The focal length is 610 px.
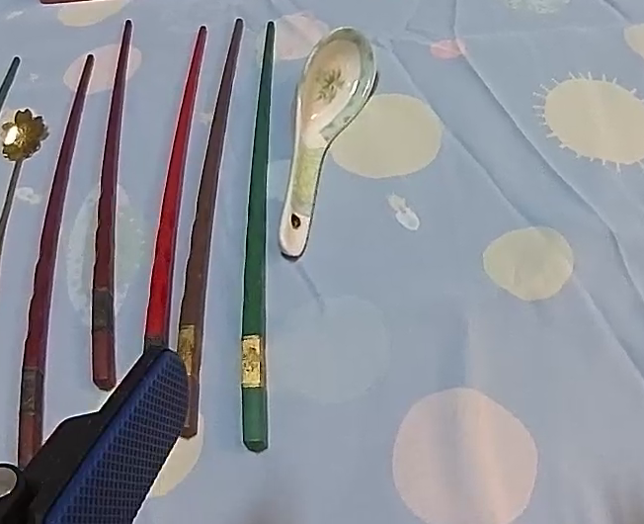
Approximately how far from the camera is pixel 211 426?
0.198 m

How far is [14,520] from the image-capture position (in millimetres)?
72

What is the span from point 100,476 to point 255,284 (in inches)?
5.73

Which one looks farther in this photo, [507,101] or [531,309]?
[507,101]

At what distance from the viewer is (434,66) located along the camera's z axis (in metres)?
0.298

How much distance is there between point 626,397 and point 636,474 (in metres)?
0.028

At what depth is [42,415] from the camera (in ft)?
0.667

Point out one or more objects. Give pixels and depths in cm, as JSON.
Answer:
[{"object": "white ceramic spoon", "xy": [323, 129], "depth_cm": 27.6}, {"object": "chopsticks", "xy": [167, 226], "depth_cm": 24.8}]

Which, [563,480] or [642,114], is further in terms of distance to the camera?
[642,114]

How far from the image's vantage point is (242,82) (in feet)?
0.999

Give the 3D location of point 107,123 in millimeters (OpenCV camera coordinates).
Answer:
(-112, -66, 294)

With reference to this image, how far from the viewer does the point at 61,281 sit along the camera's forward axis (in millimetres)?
239

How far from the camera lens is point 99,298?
8.97 inches

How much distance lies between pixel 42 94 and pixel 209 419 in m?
0.223

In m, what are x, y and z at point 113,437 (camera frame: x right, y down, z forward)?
(-0.034, 0.028, 0.091)

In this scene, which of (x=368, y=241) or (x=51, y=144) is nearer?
(x=368, y=241)

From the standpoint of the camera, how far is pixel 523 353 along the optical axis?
0.660 feet

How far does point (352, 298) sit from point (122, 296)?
3.54 inches
